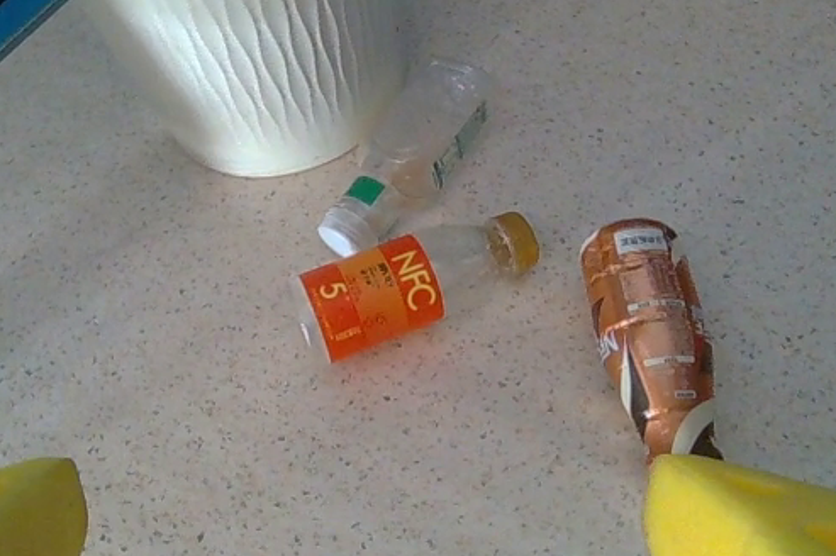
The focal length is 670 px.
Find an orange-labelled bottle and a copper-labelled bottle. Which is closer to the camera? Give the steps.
Orange-labelled bottle: pixel (384, 292), depth ~ 39.0 cm
Copper-labelled bottle: pixel (650, 331), depth ~ 35.0 cm
Compare the depths: 35.0 < 39.0
Answer: copper-labelled bottle
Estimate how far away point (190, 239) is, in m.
0.516
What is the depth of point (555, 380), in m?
0.400
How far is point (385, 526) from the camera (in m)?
0.371
